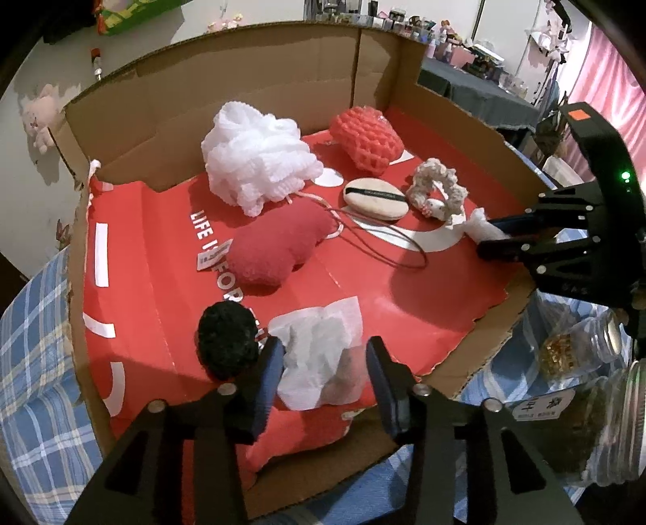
Is it pixel (485, 361) or the round powder puff located at (374, 198) that's closer to the camera? pixel (485, 361)
I'd like to know which is nearer the camera: the black pom-pom located at (226, 339) or the open cardboard box located at (250, 97). the black pom-pom
What depth would a depth sensor at the camera report for the crumpled white tissue located at (319, 355) in cm? 12.6 centimetres
Find the depth of the red sponge located at (275, 250). Give it in cm. 14.0 centimetres
The red sponge located at (275, 250) to pixel (458, 264), how far in cm? 14.2 centimetres
